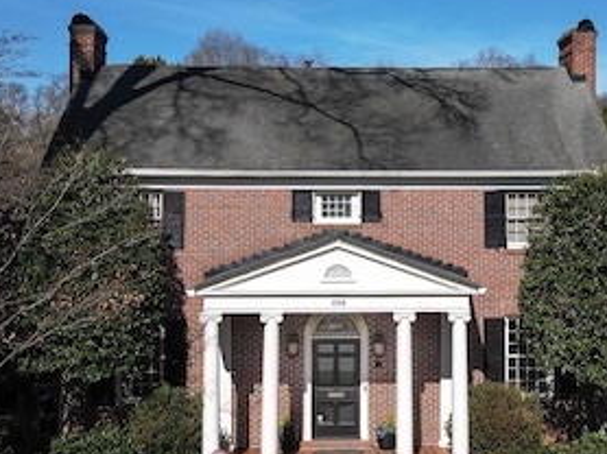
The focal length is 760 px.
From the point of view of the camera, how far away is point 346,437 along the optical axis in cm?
1687

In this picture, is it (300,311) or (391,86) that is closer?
(300,311)

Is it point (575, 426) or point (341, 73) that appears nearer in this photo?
point (575, 426)

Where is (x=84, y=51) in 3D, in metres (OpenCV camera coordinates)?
(-5.68, -4.60, 20.54)

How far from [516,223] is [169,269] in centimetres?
781

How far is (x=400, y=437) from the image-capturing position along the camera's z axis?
14512mm

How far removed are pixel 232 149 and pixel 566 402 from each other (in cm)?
944

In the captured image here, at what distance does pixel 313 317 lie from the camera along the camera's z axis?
16.7 meters

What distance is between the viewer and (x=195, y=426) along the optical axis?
622 inches

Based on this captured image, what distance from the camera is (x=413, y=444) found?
15921mm

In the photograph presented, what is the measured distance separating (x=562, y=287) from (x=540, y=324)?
0.87m

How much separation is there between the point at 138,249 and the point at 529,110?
10091 millimetres

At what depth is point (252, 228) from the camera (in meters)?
17.2

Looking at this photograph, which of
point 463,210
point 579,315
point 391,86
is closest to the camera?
point 579,315

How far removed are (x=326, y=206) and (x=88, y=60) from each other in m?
7.97

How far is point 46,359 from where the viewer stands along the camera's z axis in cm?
1475

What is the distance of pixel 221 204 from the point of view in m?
17.3

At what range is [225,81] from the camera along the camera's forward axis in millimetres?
20215

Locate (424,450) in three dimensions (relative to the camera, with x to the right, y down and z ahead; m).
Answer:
(2.66, 4.87, 16.41)

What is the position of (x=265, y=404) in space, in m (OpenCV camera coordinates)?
(-0.71, 3.45, 14.87)

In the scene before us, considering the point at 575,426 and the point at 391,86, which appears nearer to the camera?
the point at 575,426

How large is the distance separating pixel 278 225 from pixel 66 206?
4501 mm

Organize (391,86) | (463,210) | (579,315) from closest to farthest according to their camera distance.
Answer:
(579,315) → (463,210) → (391,86)
